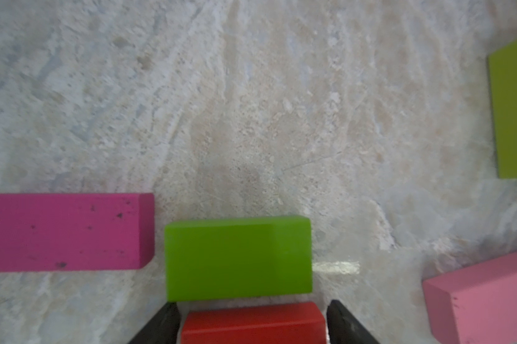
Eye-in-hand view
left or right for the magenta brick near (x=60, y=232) left
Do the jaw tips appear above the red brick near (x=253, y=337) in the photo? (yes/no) Yes.
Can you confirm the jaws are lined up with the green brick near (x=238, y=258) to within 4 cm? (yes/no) Yes.
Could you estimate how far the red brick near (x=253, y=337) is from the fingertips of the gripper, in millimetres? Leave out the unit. 11
